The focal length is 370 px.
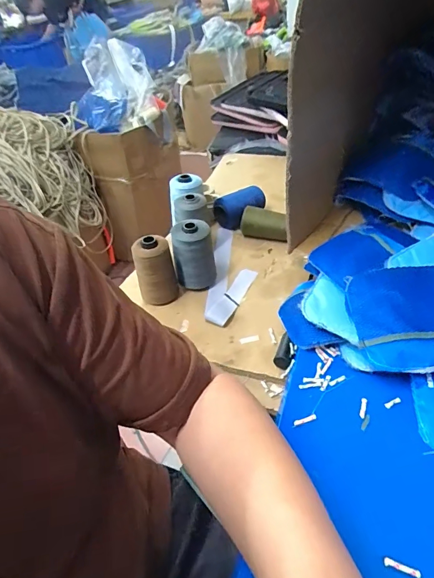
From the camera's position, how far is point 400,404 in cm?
44.2

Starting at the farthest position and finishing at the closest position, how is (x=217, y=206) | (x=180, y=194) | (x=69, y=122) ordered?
(x=69, y=122) → (x=217, y=206) → (x=180, y=194)

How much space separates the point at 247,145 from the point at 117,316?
1000 mm

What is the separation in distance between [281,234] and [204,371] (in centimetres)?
48.0

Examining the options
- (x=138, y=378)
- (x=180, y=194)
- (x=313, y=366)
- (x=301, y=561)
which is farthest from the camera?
(x=180, y=194)

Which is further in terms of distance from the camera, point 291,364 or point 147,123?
point 147,123

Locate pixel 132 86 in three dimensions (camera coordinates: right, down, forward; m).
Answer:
(-0.348, -0.838, 1.529)

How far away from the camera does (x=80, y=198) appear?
4.765 ft

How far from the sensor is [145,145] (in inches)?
59.35

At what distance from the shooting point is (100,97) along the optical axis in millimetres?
1492

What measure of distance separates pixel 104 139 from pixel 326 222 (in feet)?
3.396

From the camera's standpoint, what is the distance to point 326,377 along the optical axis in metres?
0.477

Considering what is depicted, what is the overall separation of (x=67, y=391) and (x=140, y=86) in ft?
5.278

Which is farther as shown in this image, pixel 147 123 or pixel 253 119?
pixel 147 123

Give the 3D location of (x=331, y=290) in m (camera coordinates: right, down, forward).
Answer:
(0.165, 0.003, 0.531)

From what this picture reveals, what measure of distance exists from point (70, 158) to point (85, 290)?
143.2 centimetres

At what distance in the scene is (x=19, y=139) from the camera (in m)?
1.324

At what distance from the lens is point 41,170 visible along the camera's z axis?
4.465 feet

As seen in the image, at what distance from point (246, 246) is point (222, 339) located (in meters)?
0.248

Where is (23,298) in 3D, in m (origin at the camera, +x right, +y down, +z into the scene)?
(-0.116, 0.005, 0.220)

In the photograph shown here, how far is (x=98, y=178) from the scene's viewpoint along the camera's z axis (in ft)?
5.441

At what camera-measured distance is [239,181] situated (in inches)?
40.34
